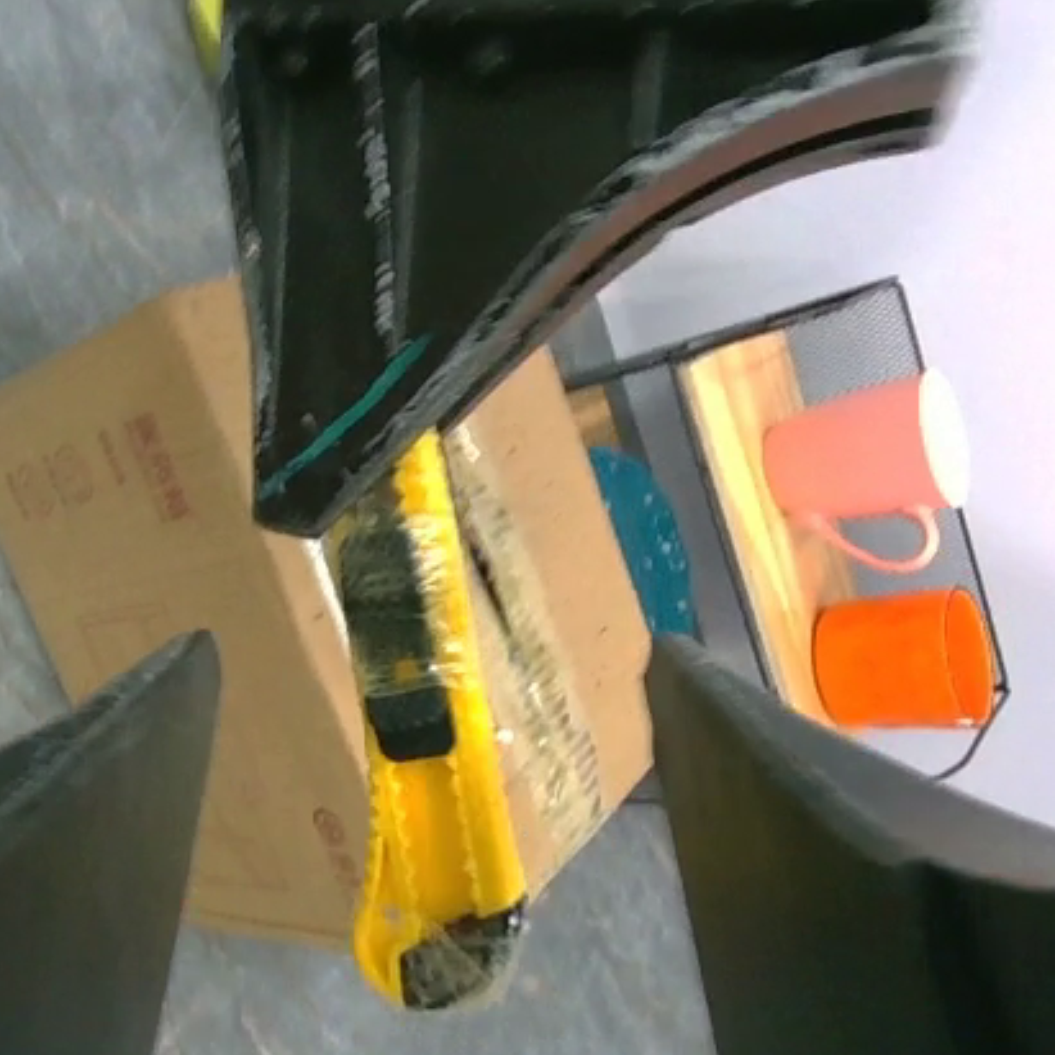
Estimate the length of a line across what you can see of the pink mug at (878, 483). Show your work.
Physical span ≈ 11.2 cm
Opposite edges: (784, 512), (968, 457)
Apparent span = sqrt((968 - 784)^2 + (512 - 457)^2) = 192 px
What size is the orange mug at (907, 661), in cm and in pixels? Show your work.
Physical span ≈ 11.7 cm
Opposite edges: (814, 670), (992, 654)
Apparent span = sqrt((992 - 814)^2 + (670 - 654)^2) = 179 px
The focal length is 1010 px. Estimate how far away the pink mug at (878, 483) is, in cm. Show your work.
Distance from the camera = focal length * physical span / apparent span = 1010 * 11.2 / 192 = 58.9 cm
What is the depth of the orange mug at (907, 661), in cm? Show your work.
Distance from the camera = focal length * physical span / apparent span = 1010 * 11.7 / 179 = 66.0 cm
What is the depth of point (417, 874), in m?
0.171
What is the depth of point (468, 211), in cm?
14.6
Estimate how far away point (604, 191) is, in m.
0.134
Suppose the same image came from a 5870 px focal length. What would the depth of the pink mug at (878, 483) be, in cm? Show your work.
Distance from the camera = focal length * physical span / apparent span = 5870 * 11.2 / 192 = 342.4 cm
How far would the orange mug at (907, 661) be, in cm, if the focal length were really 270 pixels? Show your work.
Distance from the camera = focal length * physical span / apparent span = 270 * 11.7 / 179 = 17.6 cm
